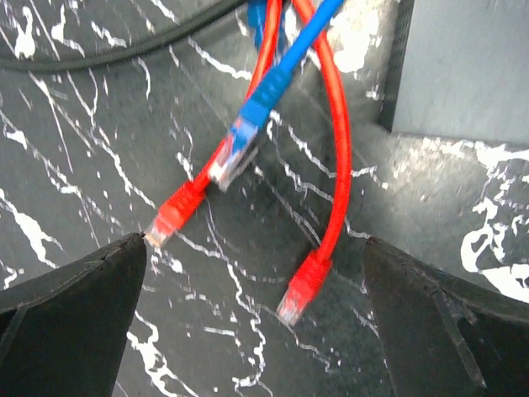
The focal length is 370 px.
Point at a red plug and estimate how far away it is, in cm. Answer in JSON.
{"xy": [310, 275], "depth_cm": 17.0}
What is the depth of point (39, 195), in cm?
19.4
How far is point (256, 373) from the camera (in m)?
0.208
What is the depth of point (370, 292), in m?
0.140
